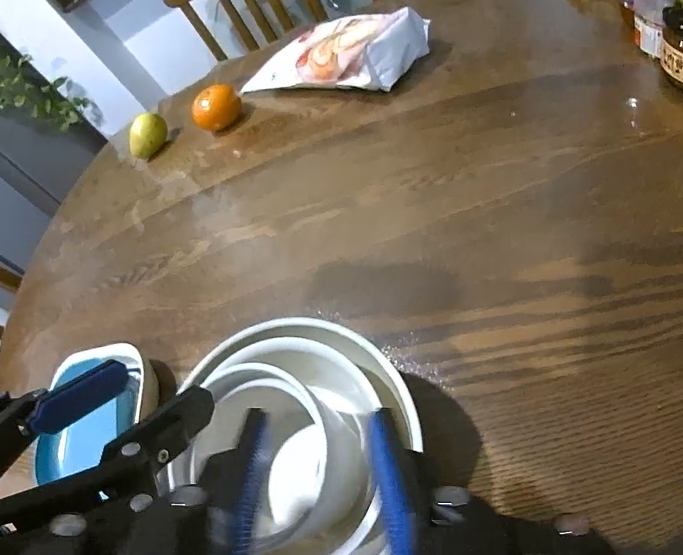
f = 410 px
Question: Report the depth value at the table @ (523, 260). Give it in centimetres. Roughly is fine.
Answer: I'd say 23 cm.

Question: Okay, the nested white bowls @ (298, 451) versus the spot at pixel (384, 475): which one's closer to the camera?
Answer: I'd say the spot at pixel (384, 475).

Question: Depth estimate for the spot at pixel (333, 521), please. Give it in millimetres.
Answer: Roughly 145 mm.

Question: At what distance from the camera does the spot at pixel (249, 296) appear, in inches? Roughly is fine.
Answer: Maybe 12 in.

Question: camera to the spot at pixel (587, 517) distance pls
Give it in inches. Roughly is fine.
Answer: I'd say 6 in.

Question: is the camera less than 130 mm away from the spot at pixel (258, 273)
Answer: nope

